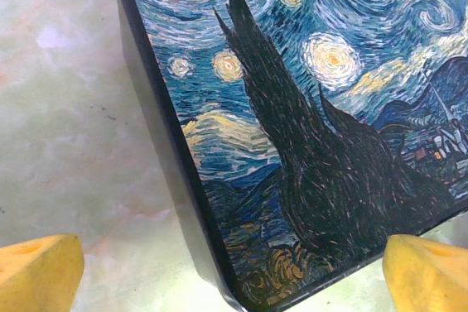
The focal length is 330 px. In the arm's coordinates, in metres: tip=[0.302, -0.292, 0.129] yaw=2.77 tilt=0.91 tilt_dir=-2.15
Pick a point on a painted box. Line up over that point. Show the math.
Painted box: at (311, 96)
Where the gripper would land: (212, 235)
Error right in the picture ~ 0.043 m
Error up in the picture ~ 0.062 m
Picture right, in the arm's axes = (cos(yaw), sin(yaw)) = (cos(2.77), sin(2.77)) = (-0.932, 0.363)
Picture up, in the arm's axes = (-sin(yaw), cos(yaw)) = (-0.363, -0.932)
Move = error right * picture right + error up * picture up = 0.043 * (-0.932, 0.363) + 0.062 * (-0.363, -0.932) = (-0.063, -0.042) m
Target = tip + move = (0.302, -0.292) + (-0.063, -0.042) = (0.239, -0.334) m
Length of the move = sqrt((-0.063)**2 + (-0.042)**2) = 0.076 m
Lined up before moving (within 0.02 m)? 0.076 >= 0.02, so no
